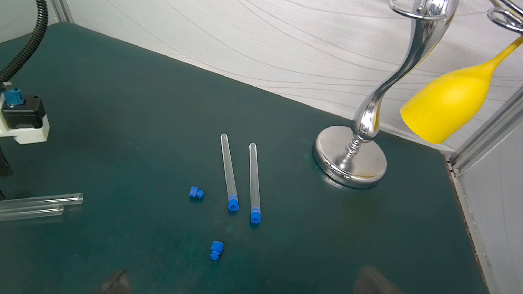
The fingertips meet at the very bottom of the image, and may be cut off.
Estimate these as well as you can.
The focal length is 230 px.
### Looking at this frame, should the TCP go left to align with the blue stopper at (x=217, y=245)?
yes

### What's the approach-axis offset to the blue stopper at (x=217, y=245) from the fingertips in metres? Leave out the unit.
0.173

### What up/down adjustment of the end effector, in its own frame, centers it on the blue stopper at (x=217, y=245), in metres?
0.168 down

